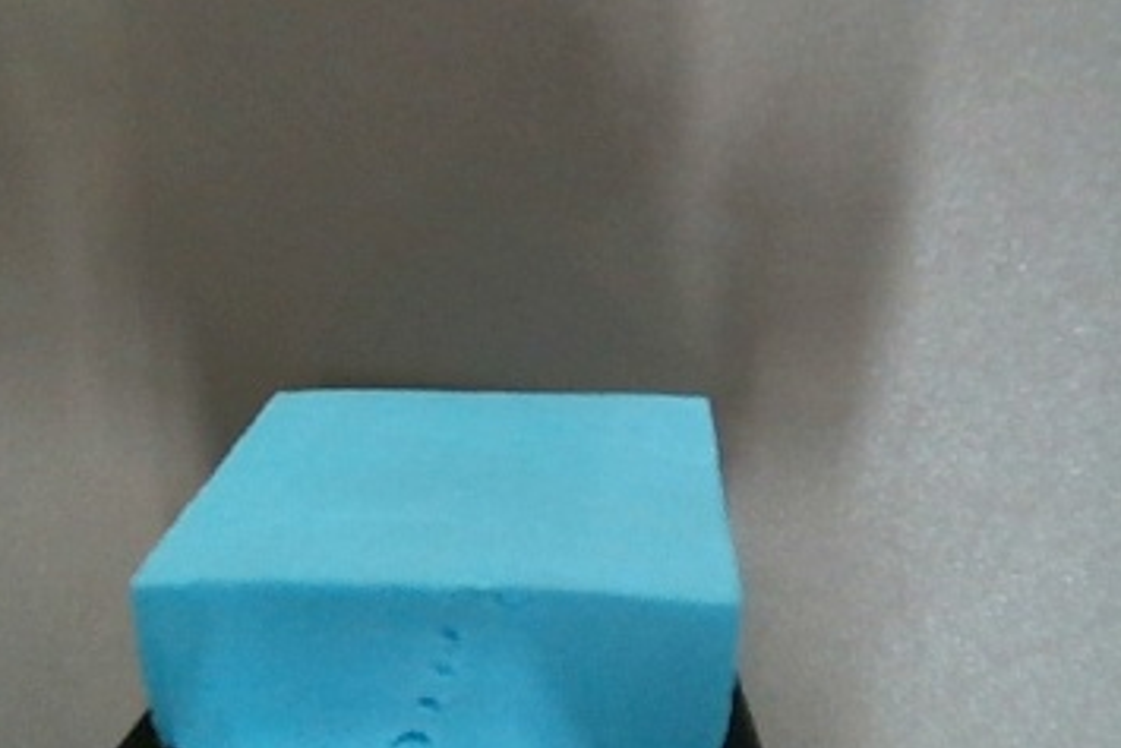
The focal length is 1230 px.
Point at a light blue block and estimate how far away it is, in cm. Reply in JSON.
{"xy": [440, 613], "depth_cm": 11.9}
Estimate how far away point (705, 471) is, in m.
0.14
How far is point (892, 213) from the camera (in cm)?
15.8
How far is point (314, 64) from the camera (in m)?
0.16
